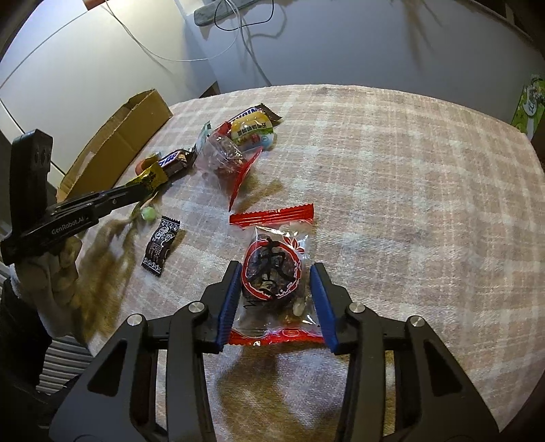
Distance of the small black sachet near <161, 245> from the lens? around 160 mm
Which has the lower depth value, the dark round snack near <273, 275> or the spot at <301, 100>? the dark round snack near <273, 275>
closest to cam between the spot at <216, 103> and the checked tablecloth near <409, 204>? the checked tablecloth near <409, 204>
